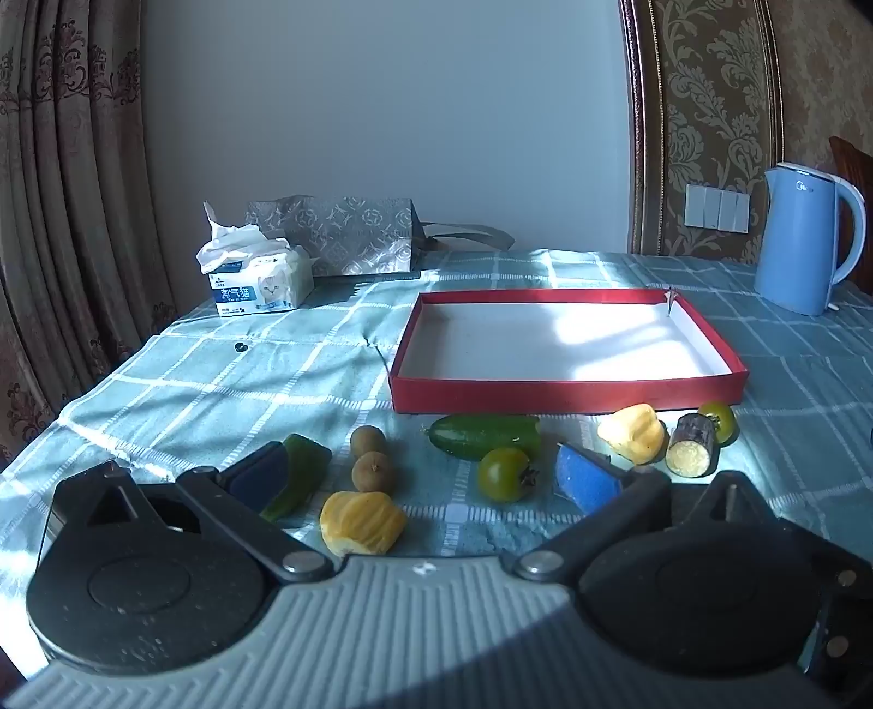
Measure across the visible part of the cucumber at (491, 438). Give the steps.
Real size ≈ 7.6 cm
Endpoints: (428, 437), (540, 439)
Apparent size = √((540 - 428)² + (439 - 437)²) = 112 px
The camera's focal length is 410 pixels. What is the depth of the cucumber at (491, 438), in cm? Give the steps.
Distance = focal length · real size / apparent size = 410 · 7.6 / 112 = 27.8 cm
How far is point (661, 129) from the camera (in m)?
0.614
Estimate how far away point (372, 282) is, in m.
0.613
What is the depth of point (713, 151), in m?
0.609
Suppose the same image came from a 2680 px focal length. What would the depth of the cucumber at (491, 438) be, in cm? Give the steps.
Distance = focal length · real size / apparent size = 2680 · 7.6 / 112 = 181.9 cm
